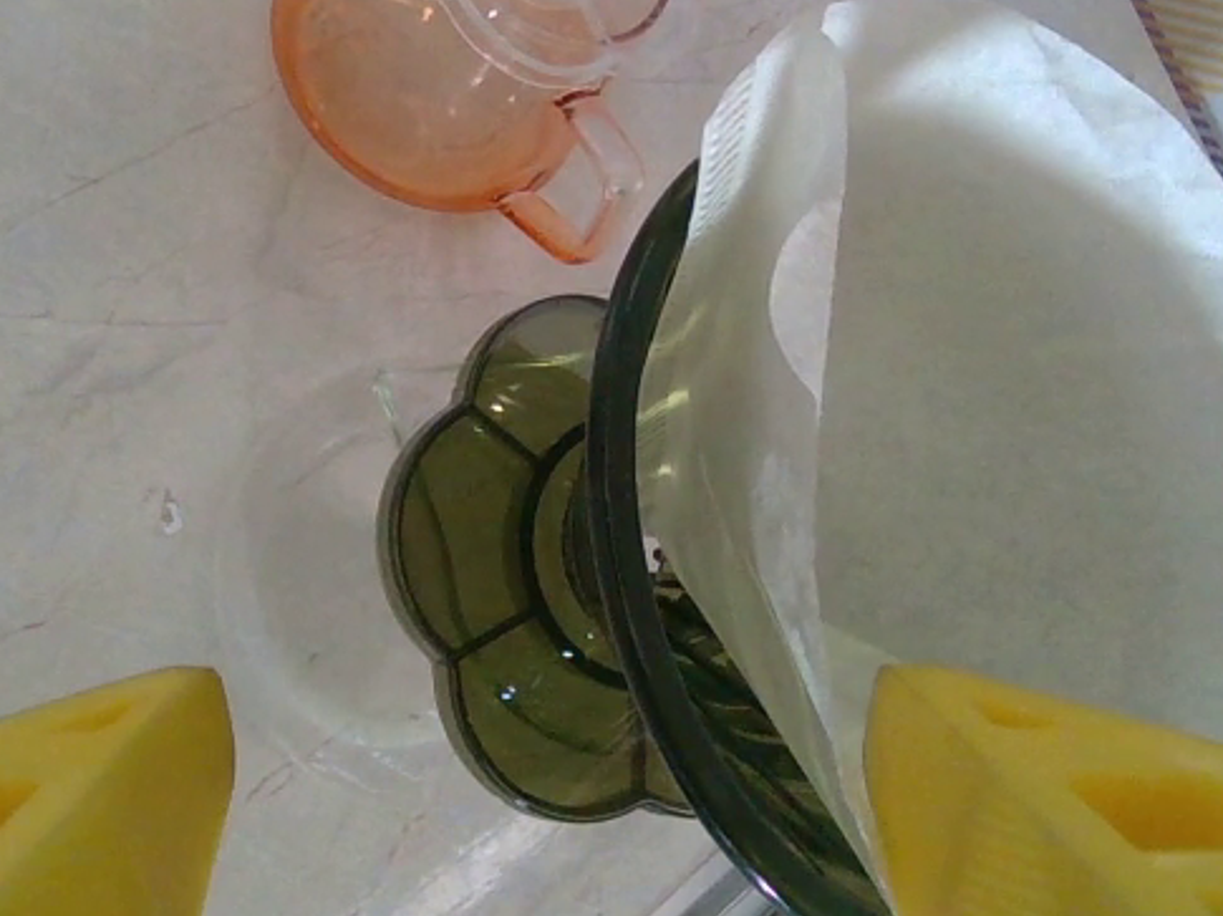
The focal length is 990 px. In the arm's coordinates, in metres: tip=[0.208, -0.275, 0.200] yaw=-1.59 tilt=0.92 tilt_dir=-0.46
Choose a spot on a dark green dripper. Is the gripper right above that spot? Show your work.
Dark green dripper: at (508, 596)
Where the gripper would land: (181, 708)
Offset right in the image: about 0.030 m
Offset up in the image: about 0.019 m
Image right, in the arm's axes = (cos(yaw), sin(yaw)) = (cos(-1.59), sin(-1.59)) = (-0.019, -1.000)
Image up, in the arm's axes = (-sin(yaw), cos(yaw)) = (1.000, -0.019)
Move = offset right * image right + offset up * image up = 0.030 * (-0.019, -1.000) + 0.019 * (1.000, -0.019) = (0.018, -0.030) m
New position = tip + move = (0.208, -0.275) + (0.018, -0.030) = (0.226, -0.305) m
Length of the move = sqrt(0.018^2 + (-0.030)^2) = 0.035 m
Lined up (within 0.02 m)? 0.035 >= 0.02, so no
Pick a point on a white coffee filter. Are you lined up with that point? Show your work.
White coffee filter: at (1009, 445)
Where the gripper would land: (181, 708)
Offset right in the image: about 0.069 m
Offset up in the image: about 0.033 m
Image right, in the arm's axes = (cos(yaw), sin(yaw)) = (cos(-1.59), sin(-1.59)) = (-0.019, -1.000)
Image up, in the arm's axes = (-sin(yaw), cos(yaw)) = (1.000, -0.019)
Move = offset right * image right + offset up * image up = 0.069 * (-0.019, -1.000) + 0.033 * (1.000, -0.019) = (0.032, -0.070) m
New position = tip + move = (0.208, -0.275) + (0.032, -0.070) = (0.240, -0.345) m
Length of the move = sqrt(0.032^2 + (-0.070)^2) = 0.077 m
Lined up (within 0.02 m)? 0.077 >= 0.02, so no
